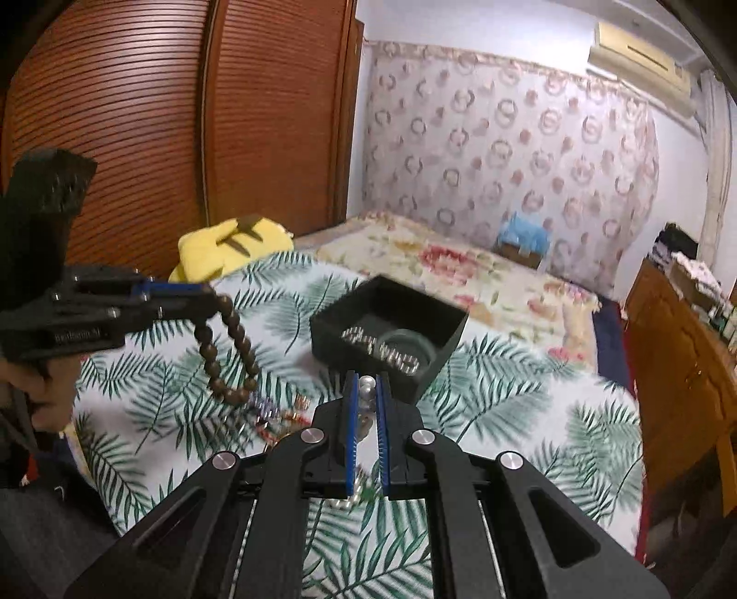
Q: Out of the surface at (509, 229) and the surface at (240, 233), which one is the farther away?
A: Probably the surface at (509, 229).
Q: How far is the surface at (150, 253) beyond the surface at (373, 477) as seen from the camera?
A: Depth difference is 50.3 centimeters.
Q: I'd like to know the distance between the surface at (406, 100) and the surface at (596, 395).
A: It comes to 226.3 centimeters.
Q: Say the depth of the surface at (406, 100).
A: About 173.4 centimeters.
